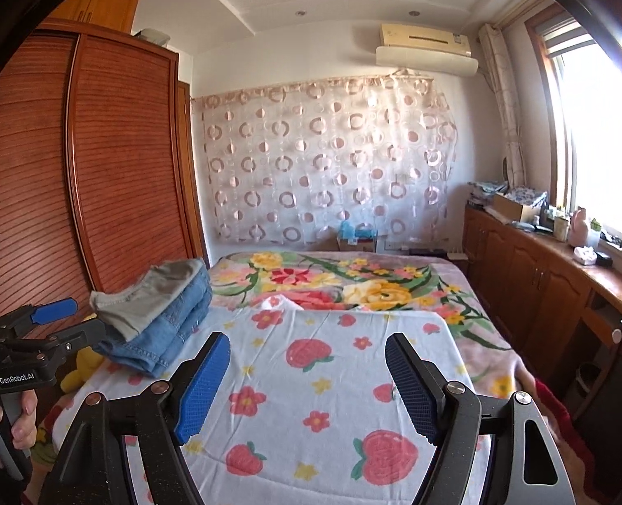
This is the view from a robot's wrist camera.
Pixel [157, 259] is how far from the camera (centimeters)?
120
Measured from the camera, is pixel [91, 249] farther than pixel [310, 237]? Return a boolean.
False
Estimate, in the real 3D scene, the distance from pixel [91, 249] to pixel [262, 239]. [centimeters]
137
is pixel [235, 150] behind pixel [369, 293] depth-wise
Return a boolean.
True
